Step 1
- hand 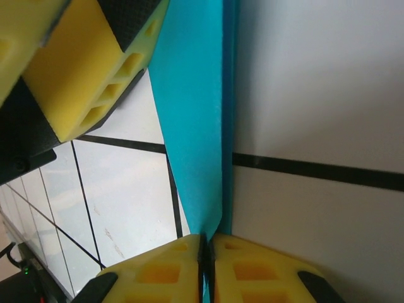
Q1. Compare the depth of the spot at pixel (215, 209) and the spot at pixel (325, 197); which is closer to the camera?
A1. The spot at pixel (325, 197).

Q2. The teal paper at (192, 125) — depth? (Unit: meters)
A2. Depth: 0.079 metres.

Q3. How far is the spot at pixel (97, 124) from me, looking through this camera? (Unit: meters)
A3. Maybe 0.102 metres.

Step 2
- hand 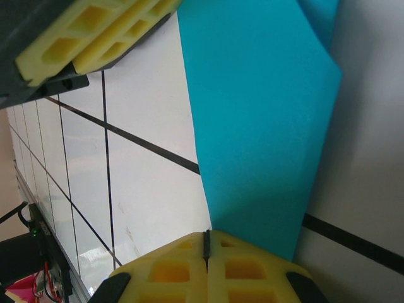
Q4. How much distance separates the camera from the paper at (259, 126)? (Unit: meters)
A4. Maybe 0.069 metres.

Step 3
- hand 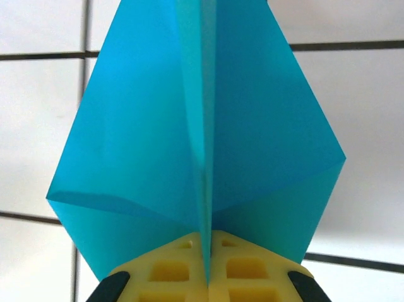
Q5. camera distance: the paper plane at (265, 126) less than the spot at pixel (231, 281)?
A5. Nope

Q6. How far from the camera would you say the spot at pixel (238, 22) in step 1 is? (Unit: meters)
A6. Roughly 0.065 metres.

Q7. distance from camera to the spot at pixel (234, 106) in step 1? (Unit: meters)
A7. It's about 0.071 metres away.

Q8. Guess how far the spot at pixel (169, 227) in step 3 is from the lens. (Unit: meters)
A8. The depth is 0.079 metres.

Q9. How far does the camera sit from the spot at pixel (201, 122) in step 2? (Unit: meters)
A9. 0.085 metres.

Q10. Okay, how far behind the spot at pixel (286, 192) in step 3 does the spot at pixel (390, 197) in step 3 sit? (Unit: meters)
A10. The gap is 0.033 metres.

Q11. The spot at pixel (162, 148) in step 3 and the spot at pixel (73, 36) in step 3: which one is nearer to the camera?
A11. The nearer one is the spot at pixel (162, 148) in step 3.

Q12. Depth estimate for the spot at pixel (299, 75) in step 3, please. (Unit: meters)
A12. Approximately 0.085 metres.

